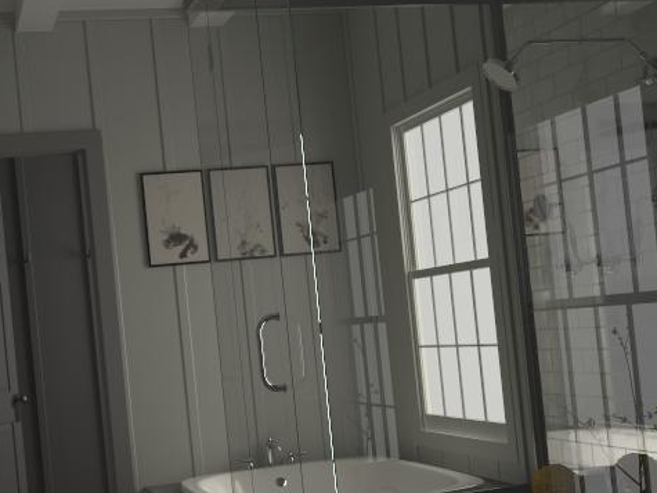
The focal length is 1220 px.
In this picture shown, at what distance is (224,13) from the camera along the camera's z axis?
3.83 metres

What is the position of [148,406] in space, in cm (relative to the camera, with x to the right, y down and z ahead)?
(-87, 77, 585)

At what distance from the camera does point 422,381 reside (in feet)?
10.5

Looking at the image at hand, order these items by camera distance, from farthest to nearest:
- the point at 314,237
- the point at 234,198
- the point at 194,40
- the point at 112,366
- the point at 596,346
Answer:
the point at 112,366
the point at 194,40
the point at 234,198
the point at 596,346
the point at 314,237

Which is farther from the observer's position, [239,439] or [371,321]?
[239,439]

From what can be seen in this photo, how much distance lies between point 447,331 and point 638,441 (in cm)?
64

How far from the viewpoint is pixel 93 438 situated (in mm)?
7043

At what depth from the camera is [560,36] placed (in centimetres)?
343

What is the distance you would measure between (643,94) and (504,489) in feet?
3.84

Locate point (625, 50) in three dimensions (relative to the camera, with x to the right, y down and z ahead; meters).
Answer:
(0.83, -0.55, 3.49)

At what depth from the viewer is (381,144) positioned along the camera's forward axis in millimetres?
3236

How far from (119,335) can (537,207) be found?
2.96 meters

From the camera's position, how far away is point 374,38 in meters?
3.26

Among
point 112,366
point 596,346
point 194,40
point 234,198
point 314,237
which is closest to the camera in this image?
point 314,237

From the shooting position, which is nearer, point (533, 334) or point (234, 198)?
point (533, 334)

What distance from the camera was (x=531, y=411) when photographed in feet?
10.8

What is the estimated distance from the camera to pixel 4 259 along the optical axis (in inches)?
252

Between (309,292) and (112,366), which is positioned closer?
(309,292)

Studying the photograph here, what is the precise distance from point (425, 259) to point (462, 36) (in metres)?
0.61

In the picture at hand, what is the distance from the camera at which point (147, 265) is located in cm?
591

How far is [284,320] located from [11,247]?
12.9 ft

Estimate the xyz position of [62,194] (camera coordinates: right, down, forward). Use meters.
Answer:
(-1.56, -0.30, 7.11)

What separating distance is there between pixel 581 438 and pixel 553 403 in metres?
0.13
